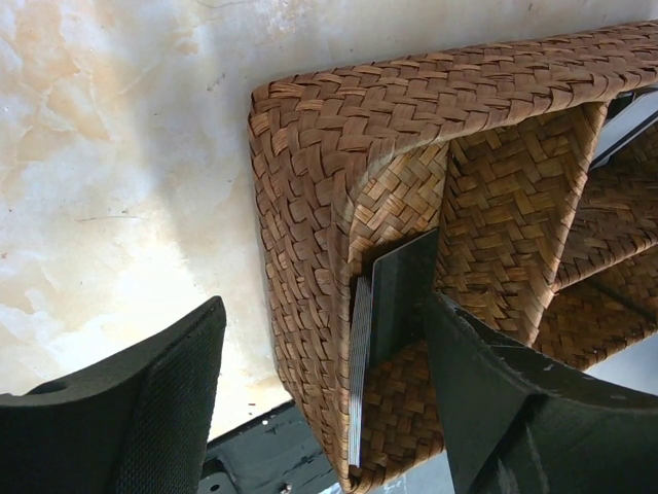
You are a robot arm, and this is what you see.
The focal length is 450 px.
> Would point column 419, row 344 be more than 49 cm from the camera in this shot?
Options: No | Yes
No
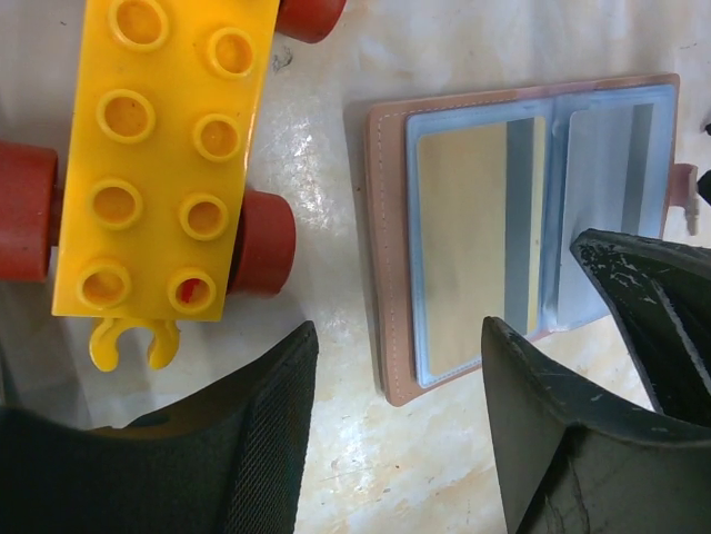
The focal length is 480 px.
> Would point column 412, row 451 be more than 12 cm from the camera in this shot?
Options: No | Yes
Yes
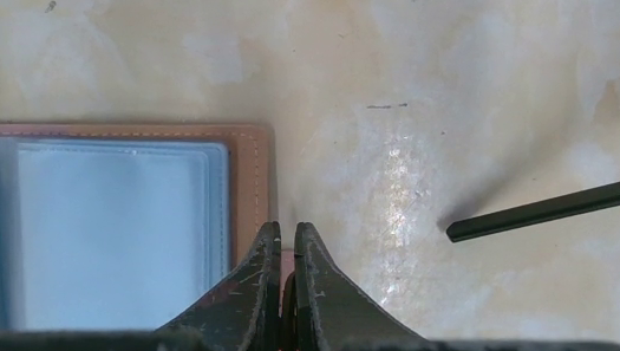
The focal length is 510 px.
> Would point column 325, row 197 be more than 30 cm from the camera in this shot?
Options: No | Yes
No
